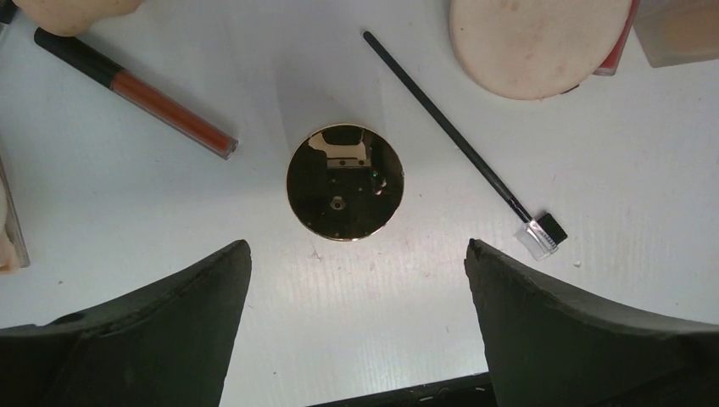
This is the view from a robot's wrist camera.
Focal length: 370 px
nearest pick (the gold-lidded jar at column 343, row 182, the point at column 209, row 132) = the gold-lidded jar at column 343, row 182
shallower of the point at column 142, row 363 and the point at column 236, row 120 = the point at column 142, row 363
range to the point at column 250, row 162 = 20.8 cm
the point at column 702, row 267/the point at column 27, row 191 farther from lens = the point at column 702, row 267
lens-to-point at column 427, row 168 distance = 21.6 cm
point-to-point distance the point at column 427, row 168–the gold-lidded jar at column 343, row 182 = 6.9 cm
